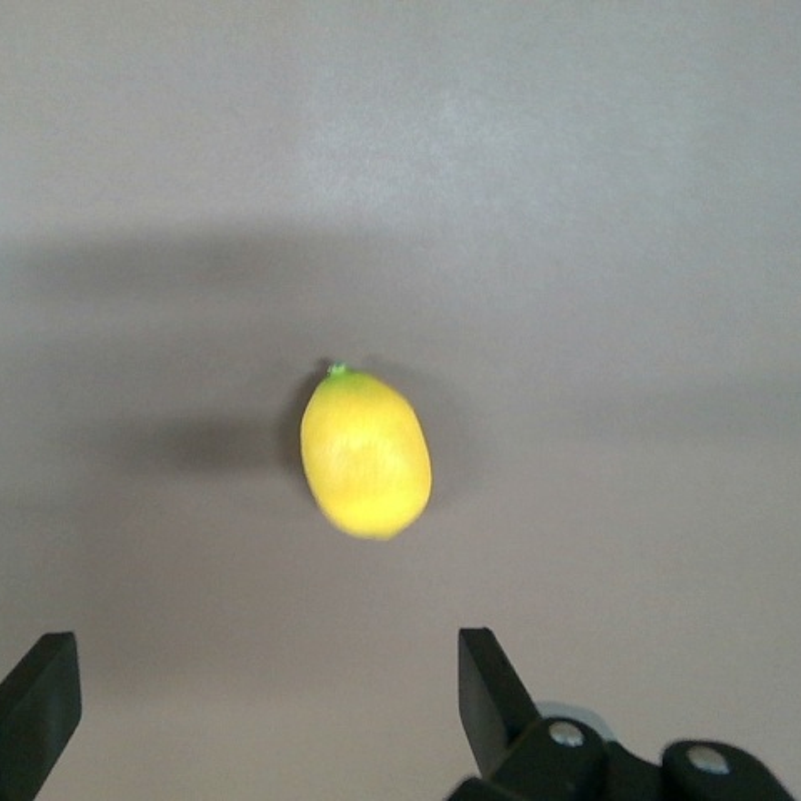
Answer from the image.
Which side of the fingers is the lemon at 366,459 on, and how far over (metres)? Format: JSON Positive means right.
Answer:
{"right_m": 0.036}
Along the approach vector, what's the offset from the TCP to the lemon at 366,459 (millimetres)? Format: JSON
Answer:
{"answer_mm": 133}
